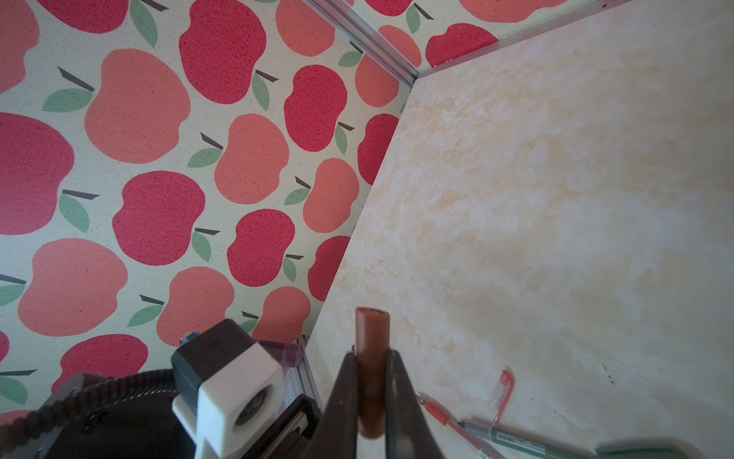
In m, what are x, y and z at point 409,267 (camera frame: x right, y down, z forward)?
(0.067, 0.080, 0.445)

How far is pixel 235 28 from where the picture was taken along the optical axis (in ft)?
1.680

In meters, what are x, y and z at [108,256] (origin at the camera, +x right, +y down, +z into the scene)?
(-0.507, 0.070, 0.495)

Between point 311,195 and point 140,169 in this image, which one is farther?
point 311,195

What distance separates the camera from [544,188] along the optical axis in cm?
30.1

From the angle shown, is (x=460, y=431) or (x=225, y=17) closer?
(x=460, y=431)

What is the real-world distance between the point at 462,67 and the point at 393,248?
14.06 inches

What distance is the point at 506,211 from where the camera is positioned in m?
0.331

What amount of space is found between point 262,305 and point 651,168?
2.371 feet

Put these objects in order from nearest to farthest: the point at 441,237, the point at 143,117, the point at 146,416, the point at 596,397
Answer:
the point at 146,416, the point at 596,397, the point at 441,237, the point at 143,117

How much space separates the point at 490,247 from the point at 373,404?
292 mm

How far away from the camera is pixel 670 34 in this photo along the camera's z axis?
25.0 cm

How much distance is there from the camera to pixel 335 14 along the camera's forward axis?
57.3cm

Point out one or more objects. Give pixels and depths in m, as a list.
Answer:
- red cap (502, 391): 0.269 m
- brown pen cap (372, 337): 0.087 m
- red pen (440, 417): 0.307 m

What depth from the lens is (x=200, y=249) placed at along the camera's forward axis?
1.849ft

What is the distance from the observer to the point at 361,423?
88mm

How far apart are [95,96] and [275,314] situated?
54.1 cm

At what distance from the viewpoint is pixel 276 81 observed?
22.26 inches
